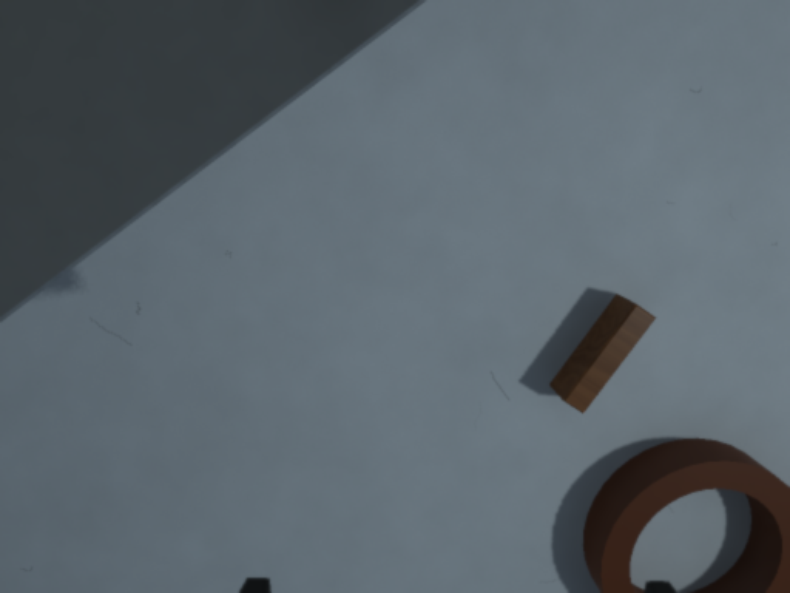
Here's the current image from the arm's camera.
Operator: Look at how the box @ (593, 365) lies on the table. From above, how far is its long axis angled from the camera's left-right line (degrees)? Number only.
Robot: 56
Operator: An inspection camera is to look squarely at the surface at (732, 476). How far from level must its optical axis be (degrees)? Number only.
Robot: 90
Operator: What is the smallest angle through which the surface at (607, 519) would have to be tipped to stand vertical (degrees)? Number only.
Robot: 1
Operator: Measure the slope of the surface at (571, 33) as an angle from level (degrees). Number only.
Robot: 0
